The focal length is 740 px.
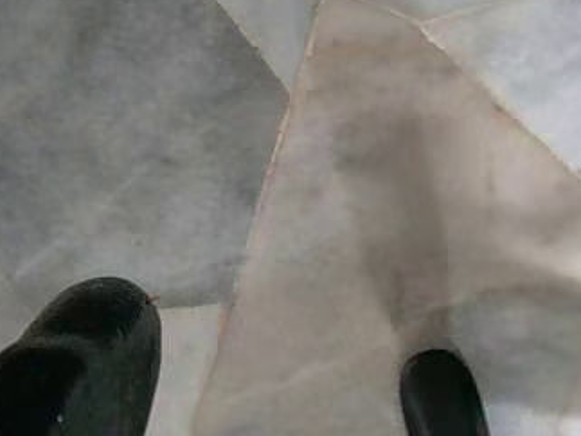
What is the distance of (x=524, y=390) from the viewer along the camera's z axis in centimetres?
62.4

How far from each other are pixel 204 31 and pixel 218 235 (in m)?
0.18

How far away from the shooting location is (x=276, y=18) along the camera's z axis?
0.66m

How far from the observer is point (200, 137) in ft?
2.18

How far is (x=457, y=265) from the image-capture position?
63.4 cm

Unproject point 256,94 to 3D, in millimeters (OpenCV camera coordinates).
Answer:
(-30, -108, 659)

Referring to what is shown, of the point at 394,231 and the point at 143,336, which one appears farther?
the point at 394,231

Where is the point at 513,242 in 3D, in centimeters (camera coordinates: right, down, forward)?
(19.5, 2.1, 62.9)

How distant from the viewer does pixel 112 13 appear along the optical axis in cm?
67.6

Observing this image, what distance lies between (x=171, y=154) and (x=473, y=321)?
12.06 inches

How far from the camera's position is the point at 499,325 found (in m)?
0.63

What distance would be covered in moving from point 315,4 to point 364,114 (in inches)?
4.16

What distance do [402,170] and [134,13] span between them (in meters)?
0.28

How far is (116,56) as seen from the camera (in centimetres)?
67.5

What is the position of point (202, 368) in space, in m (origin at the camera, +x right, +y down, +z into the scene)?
(-0.079, 0.135, 0.657)

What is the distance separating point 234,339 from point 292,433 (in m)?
0.10

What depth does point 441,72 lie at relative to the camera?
0.64m

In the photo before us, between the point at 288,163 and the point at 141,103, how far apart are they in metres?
0.14

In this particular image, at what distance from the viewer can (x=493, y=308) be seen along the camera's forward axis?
63.0 cm

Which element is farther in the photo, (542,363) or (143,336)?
(542,363)
